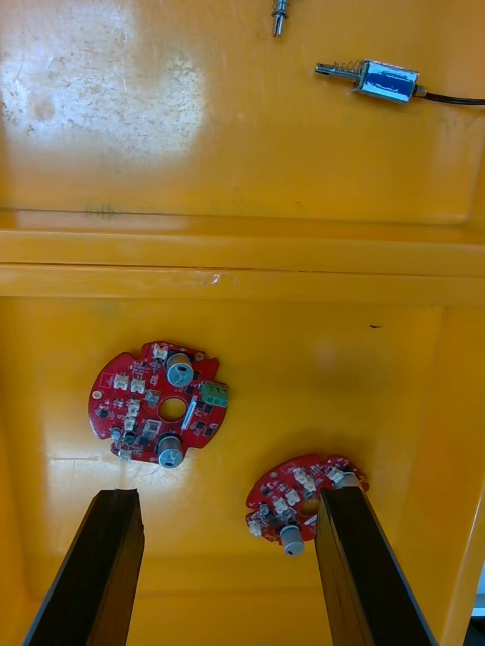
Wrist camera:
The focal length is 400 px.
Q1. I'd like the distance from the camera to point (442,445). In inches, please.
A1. 10.6 inches.

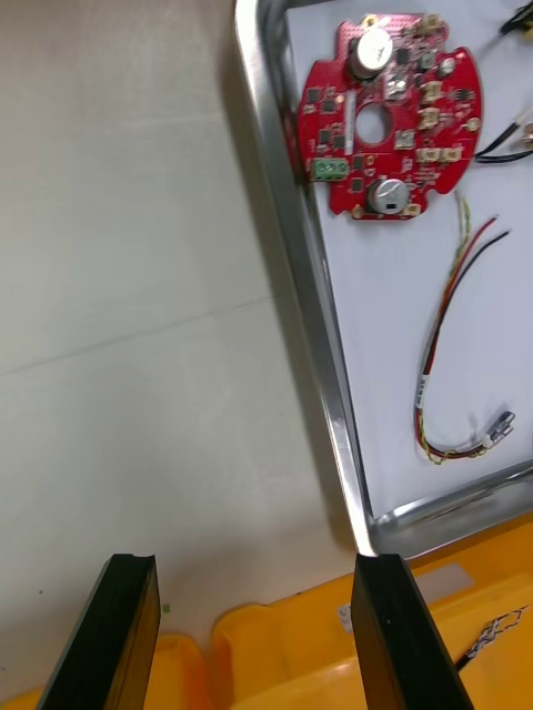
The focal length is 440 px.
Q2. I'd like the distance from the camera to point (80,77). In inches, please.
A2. 7.3 inches.

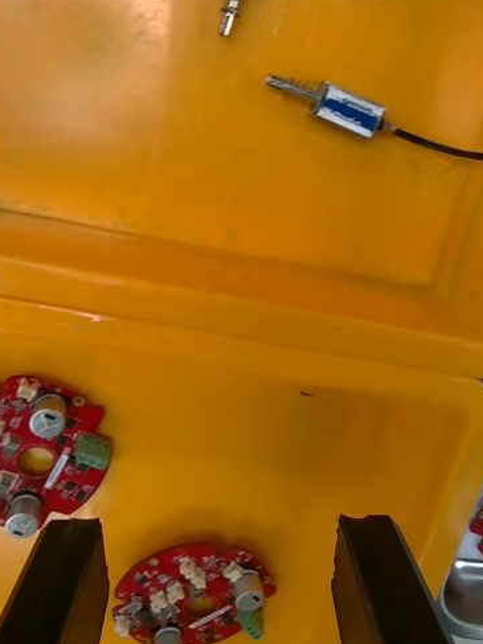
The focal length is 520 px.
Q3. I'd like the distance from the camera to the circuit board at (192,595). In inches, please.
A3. 12.1 inches.

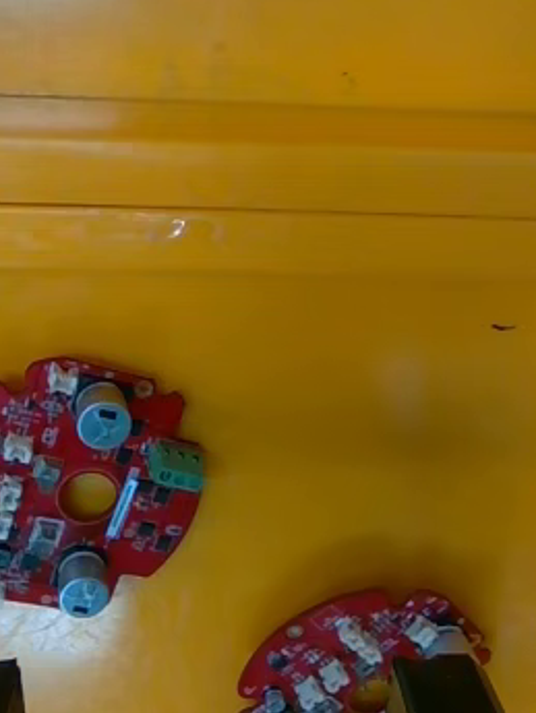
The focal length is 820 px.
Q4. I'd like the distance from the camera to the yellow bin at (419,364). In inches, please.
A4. 10.8 inches.

